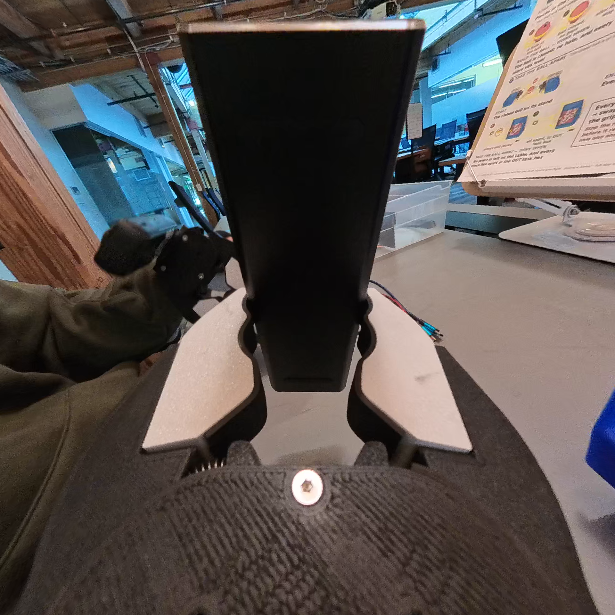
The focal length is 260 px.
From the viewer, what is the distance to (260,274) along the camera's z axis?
0.318 ft

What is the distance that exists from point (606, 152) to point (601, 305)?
0.169 m

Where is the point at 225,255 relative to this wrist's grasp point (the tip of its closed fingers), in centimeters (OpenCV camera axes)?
(-8.7, -4.7, 12.8)

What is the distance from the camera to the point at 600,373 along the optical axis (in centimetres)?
20.0

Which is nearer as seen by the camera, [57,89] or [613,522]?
[613,522]

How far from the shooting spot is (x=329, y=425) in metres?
0.216

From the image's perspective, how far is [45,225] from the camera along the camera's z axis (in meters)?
0.699

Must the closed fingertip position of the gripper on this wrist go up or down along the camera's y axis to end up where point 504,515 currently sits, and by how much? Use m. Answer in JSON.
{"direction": "down", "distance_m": 0.048}

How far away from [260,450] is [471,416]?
0.189 metres

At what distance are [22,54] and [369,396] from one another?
20.507 feet

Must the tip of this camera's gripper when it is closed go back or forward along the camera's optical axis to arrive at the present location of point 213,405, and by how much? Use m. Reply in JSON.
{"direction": "back", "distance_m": 0.075}

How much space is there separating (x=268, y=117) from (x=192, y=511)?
0.085m

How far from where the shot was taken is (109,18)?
3666 mm

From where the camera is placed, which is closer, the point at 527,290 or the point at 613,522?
the point at 613,522

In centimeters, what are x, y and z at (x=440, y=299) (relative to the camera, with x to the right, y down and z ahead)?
(17.7, -1.1, 34.2)

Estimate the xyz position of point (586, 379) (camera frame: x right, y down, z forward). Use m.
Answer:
(0.214, 0.055, 0.198)

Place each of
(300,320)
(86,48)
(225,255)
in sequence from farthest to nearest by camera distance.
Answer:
(86,48)
(225,255)
(300,320)

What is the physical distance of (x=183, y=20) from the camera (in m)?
3.884

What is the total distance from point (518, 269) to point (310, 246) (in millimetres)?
401

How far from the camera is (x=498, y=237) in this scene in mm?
478

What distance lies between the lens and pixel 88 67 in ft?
12.915

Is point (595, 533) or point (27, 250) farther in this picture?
point (27, 250)

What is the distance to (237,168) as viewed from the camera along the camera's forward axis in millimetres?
71

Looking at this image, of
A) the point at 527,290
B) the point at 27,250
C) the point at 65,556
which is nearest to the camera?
the point at 65,556

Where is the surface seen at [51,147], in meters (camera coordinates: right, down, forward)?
(-3.991, -2.499, 4.022)

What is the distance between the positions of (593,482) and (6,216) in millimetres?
1126

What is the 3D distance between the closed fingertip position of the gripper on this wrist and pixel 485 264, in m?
0.376
